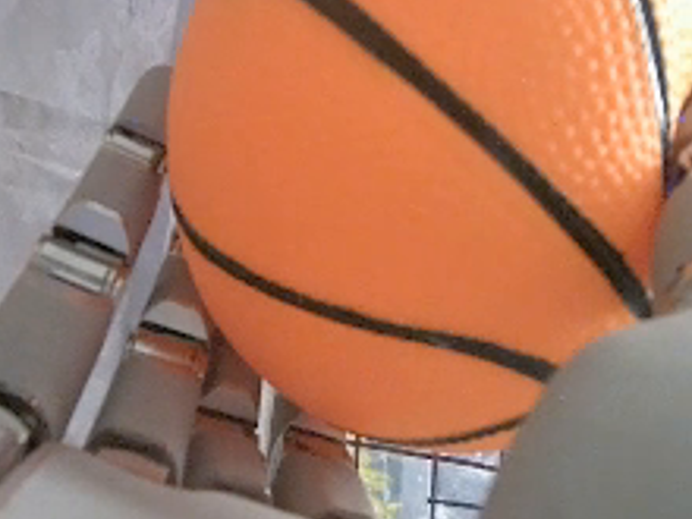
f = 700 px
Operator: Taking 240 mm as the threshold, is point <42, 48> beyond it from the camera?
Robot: yes
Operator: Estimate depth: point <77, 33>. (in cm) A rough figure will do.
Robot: Point <77, 33> appears at a camera distance of 57 cm.
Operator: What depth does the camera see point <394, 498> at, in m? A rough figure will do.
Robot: Point <394, 498> is at a depth of 0.54 m.
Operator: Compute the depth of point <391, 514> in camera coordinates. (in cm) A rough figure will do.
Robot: Looking through the camera, point <391, 514> is about 53 cm away.
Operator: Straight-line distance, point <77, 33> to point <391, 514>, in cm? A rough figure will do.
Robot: Point <77, 33> and point <391, 514> sit about 43 cm from each other.
